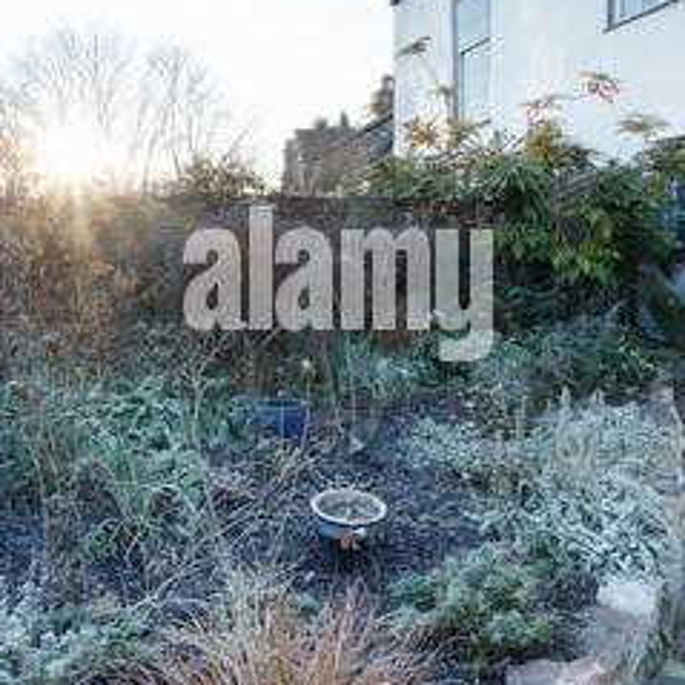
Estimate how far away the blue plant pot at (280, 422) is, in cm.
361.1
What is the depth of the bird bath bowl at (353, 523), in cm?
242.8
